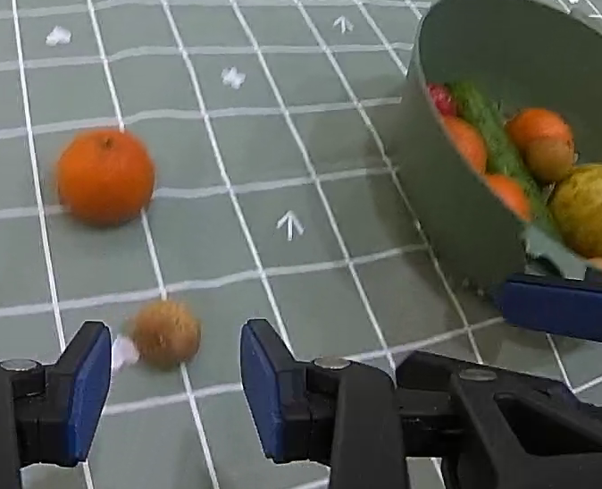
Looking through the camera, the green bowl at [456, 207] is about 29.4cm away.
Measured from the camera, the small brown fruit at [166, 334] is 25.7cm away.
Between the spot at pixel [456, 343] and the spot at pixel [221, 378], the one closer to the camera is the spot at pixel [221, 378].
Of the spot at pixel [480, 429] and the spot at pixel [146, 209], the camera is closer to the spot at pixel [480, 429].
